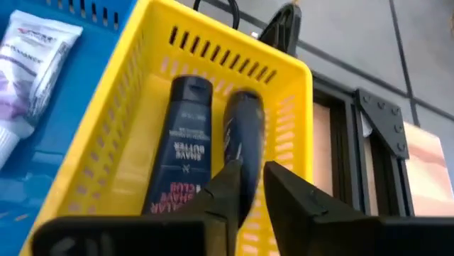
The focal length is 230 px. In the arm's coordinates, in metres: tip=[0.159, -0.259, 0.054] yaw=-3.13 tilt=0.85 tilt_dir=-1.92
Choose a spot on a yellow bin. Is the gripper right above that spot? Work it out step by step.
Yellow bin: at (175, 43)
Going straight down, the gripper lands at: (244, 172)
Error right in the picture ≈ -0.039 m
Error up in the picture ≈ 0.082 m
Picture right, in the arm's axes = (cos(yaw), sin(yaw)) = (cos(-3.13), sin(-3.13)) = (-1.000, -0.012)
Picture up, in the arm's axes = (-sin(yaw), cos(yaw)) = (0.012, -1.000)
Move = error right × picture right + error up × picture up = -0.039 × (-1.000, -0.012) + 0.082 × (0.012, -1.000) = (0.040, -0.082) m
Goal = tip + move = (0.159, -0.259) + (0.040, -0.082) = (0.199, -0.341) m
Length of the move = √(0.040² + (-0.082)²) = 0.091 m
Lined up (within 0.02 m)? 0.091 ≥ 0.02, so no
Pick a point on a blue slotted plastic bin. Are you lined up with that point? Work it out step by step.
Blue slotted plastic bin: at (65, 11)
Going straight down, the gripper lands at: (244, 172)
Error right in the picture ≈ -0.115 m
Error up in the picture ≈ 0.115 m
Picture right, in the arm's axes = (cos(yaw), sin(yaw)) = (cos(-3.13), sin(-3.13)) = (-1.000, -0.012)
Picture up, in the arm's axes = (-sin(yaw), cos(yaw)) = (0.012, -1.000)
Move = error right × picture right + error up × picture up = -0.115 × (-1.000, -0.012) + 0.115 × (0.012, -1.000) = (0.116, -0.114) m
Goal = tip + move = (0.159, -0.259) + (0.116, -0.114) = (0.275, -0.373) m
Length of the move = √(0.116² + (-0.114)²) = 0.163 m
Lined up (within 0.02 m)? 0.163 ≥ 0.02, so no
